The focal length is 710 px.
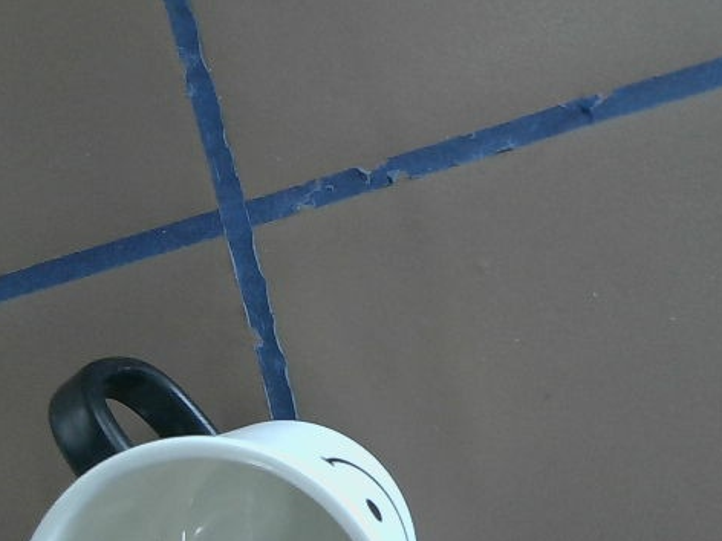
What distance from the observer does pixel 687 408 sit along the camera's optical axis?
0.23 m

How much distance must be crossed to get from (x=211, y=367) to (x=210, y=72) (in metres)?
0.11

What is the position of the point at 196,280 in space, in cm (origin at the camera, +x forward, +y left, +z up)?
(26.2, 6.1, -0.4)

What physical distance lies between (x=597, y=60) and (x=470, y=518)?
165 mm

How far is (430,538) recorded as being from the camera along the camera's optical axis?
0.792ft

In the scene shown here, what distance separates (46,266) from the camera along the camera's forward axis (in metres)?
0.27

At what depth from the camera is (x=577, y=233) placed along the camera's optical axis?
0.807 ft

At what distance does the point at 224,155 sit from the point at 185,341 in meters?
0.07

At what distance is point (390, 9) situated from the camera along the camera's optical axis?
0.861ft

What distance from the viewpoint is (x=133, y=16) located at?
10.85 inches

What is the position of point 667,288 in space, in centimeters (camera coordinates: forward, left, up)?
(24.0, -10.4, -0.6)

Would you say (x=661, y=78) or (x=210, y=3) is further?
(x=210, y=3)

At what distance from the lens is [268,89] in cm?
26.6

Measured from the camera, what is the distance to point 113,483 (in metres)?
0.17

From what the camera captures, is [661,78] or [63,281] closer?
[661,78]

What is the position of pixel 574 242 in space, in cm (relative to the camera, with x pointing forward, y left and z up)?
(24.6, -7.4, 1.0)

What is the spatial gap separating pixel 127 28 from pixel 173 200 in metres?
0.07

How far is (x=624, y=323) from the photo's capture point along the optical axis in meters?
0.24

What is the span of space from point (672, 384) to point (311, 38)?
0.18 m
